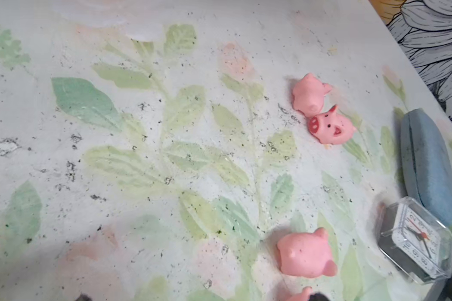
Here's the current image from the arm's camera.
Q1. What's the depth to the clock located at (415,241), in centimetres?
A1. approximately 28.4 cm

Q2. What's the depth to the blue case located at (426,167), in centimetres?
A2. approximately 33.8 cm

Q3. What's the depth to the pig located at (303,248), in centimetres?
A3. approximately 21.0 cm

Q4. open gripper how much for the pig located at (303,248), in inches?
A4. approximately 1.5 in

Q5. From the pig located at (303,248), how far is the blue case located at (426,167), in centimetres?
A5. approximately 23.3 cm

